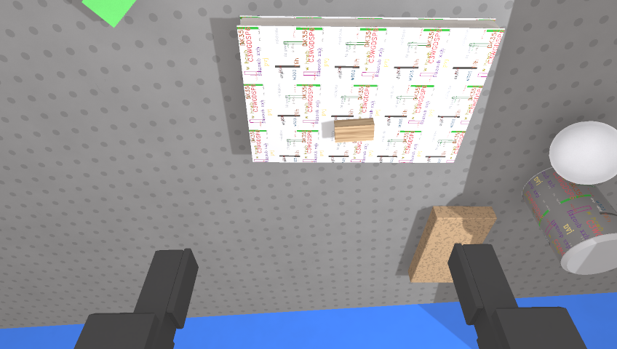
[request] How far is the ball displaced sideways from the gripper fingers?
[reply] right: 26.7 cm
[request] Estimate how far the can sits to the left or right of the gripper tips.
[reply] right: 27.7 cm
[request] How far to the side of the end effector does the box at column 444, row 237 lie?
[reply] right: 18.0 cm
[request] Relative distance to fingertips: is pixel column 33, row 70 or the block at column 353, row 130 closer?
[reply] the block at column 353, row 130
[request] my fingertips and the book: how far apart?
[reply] 24.3 cm
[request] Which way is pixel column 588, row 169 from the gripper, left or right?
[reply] right
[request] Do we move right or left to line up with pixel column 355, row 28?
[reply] right
